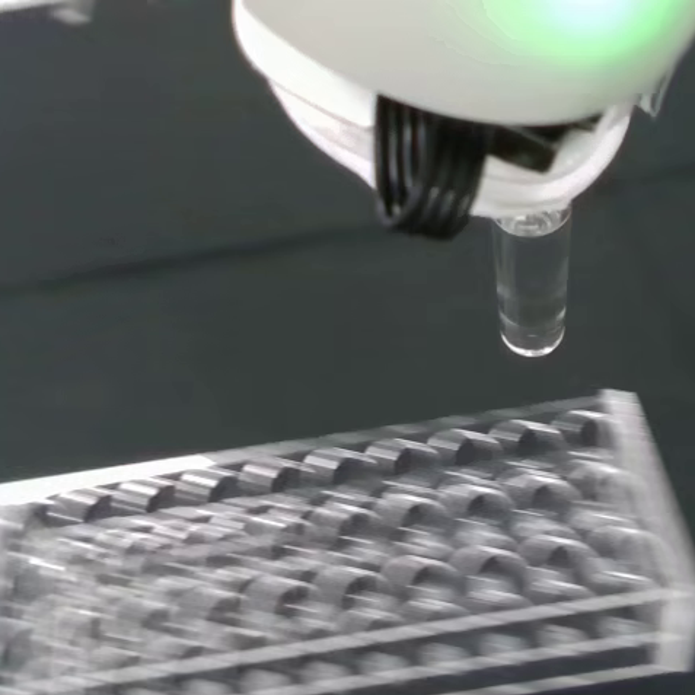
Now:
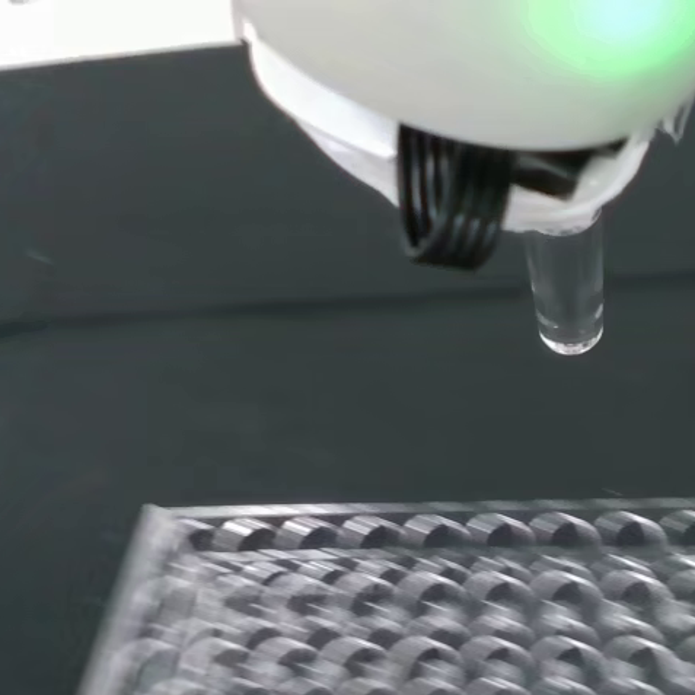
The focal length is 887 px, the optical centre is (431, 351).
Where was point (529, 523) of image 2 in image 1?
[367, 453]
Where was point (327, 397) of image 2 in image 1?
[169, 359]
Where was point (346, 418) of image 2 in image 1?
[189, 378]
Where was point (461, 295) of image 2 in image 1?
[299, 243]
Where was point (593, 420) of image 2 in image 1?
[433, 349]
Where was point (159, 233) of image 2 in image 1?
out of view
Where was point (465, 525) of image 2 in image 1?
[312, 464]
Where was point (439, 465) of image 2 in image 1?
[285, 411]
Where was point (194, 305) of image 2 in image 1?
[25, 283]
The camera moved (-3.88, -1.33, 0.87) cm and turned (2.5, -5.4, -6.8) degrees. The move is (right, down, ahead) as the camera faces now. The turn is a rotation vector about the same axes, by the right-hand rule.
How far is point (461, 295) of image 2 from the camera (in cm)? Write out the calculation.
In image 1: (299, 243)
Lens distortion: small
Without the rotation = (299, 243) rotated by (-2.5, 5.4, 6.8) degrees = (395, 273)
Shift in x = 395 - 461 = -66 px
Pixels from centre = 395 - 431 = -36 px
Depth = (focal length * move right - pixels from centre * move ahead) / shift = (887 * (-3.88) - (-36) * 0.87) / (-66) = (-3441.56 - (-31.32)) / (-66) = -3410.24 / (-66) = 51.7 cm
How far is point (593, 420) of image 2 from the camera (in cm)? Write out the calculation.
In image 1: (433, 349)
Lens distortion: small
Without the rotation = (433, 349) rotated by (-2.5, 5.4, 6.8) degrees = (515, 393)
Shift in x = 515 - 593 = -78 px
Pixels from centre = 515 - 431 = 84 px
Depth = (focal length * move right - pixels from centre * move ahead) / shift = (887 * (-3.88) - 84 * 0.87) / (-78) = (-3441.56 - 73.08) / (-78) = -3514.64 / (-78) = 45.1 cm
